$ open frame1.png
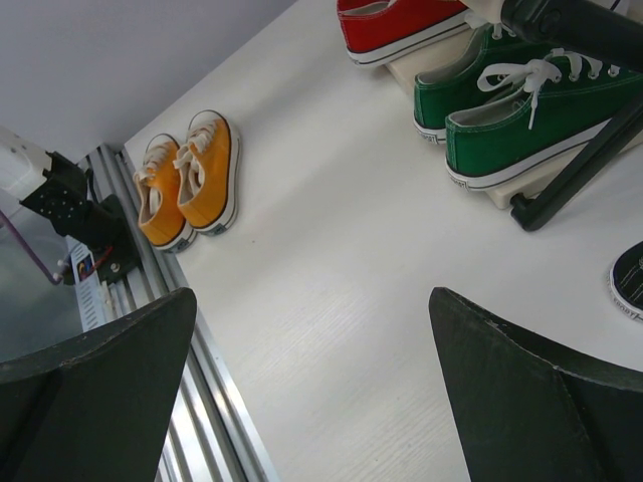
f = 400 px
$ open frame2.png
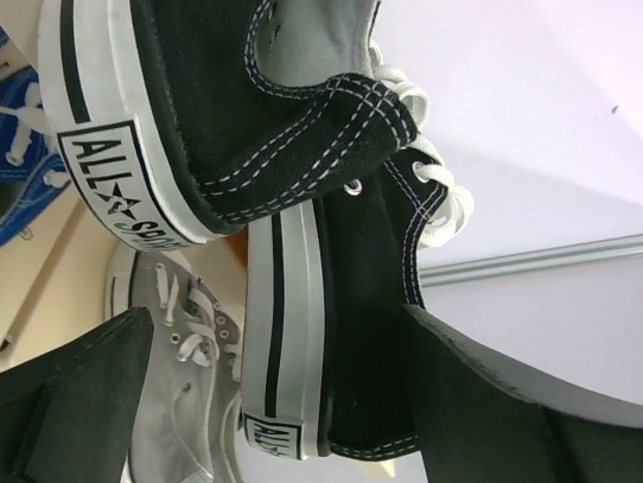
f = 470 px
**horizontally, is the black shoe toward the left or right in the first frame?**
right

